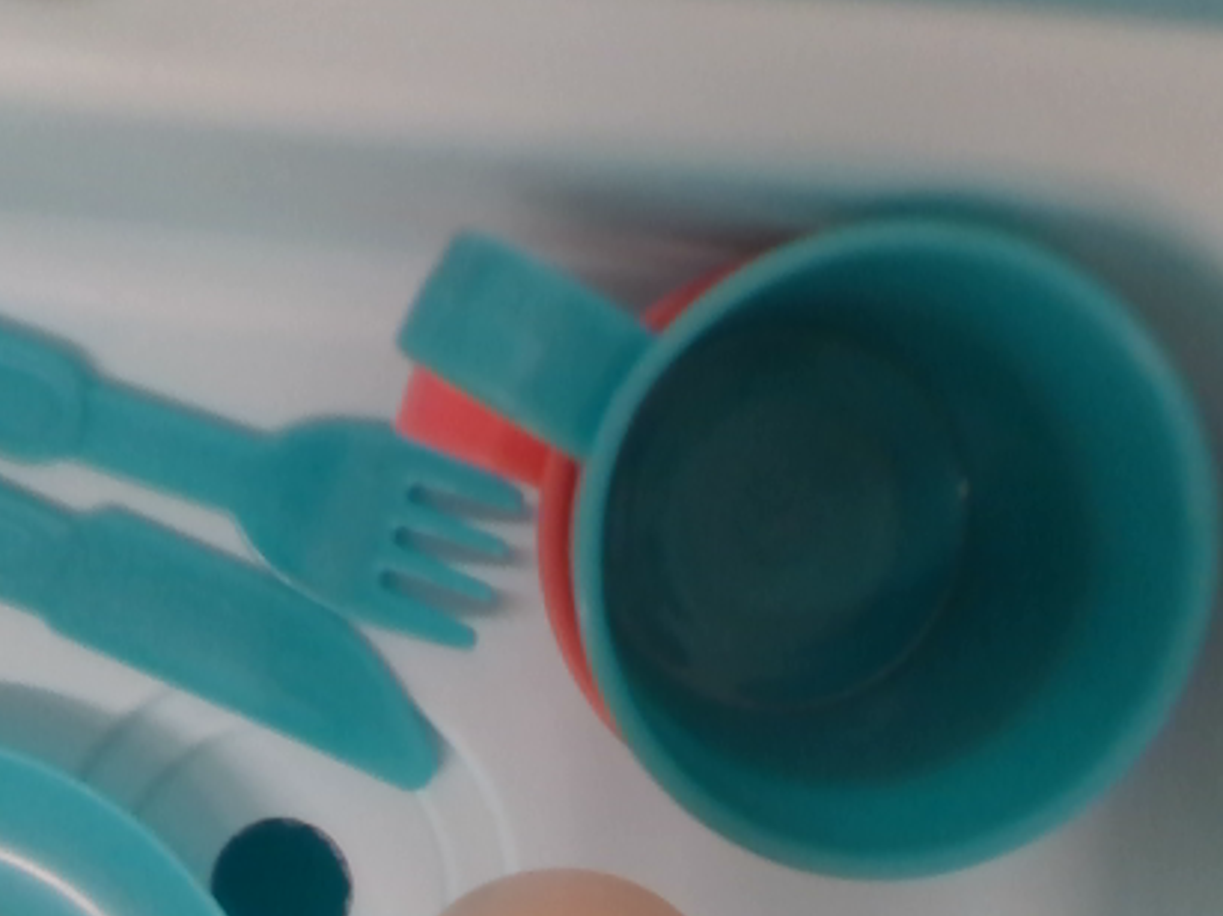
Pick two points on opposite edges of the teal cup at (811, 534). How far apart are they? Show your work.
Real span ≈ 5.5 cm
Opposite edges: (801, 239), (824, 869)
Span in the image = sqrt((824 - 801)^2 + (869 - 239)^2) = 630 px
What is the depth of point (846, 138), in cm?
16.2
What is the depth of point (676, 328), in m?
0.153
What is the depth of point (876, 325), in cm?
18.7
